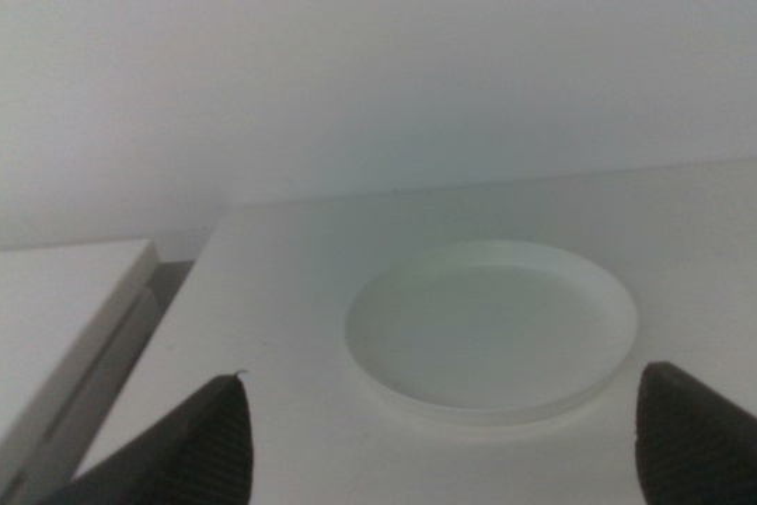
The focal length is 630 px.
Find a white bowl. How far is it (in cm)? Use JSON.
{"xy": [492, 330], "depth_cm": 41.1}
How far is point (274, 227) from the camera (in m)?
0.59
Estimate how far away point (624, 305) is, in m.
0.41
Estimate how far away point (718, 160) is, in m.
0.63
